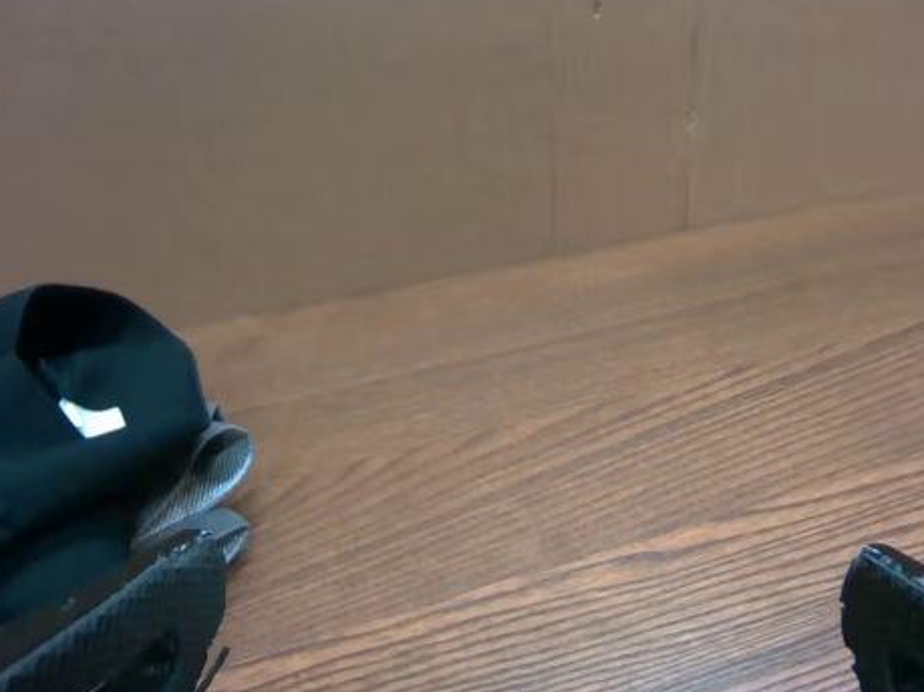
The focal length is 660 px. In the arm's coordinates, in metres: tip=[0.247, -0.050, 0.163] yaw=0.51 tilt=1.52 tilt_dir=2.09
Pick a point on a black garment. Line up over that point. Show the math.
Black garment: at (21, 495)
Spot straight below the gripper: below the image
Offset right in the image ≈ -0.181 m
Offset up in the image ≈ 0.099 m
Image right, in the arm's axes = (cos(yaw), sin(yaw)) = (cos(0.51), sin(0.51)) = (0.873, 0.488)
Image up, in the arm's axes = (-sin(yaw), cos(yaw)) = (-0.488, 0.873)
Move = offset right × image right + offset up × image up = -0.181 × (0.873, 0.488) + 0.099 × (-0.488, 0.873) = (-0.206, -0.002) m
Goal = tip + move = (0.247, -0.050) + (-0.206, -0.002) = (0.041, -0.052) m
Length of the move = √((-0.206)² + (-0.002)²) = 0.206 m
Already lined up (within 0.02 m)? 0.206 ≥ 0.02, so no
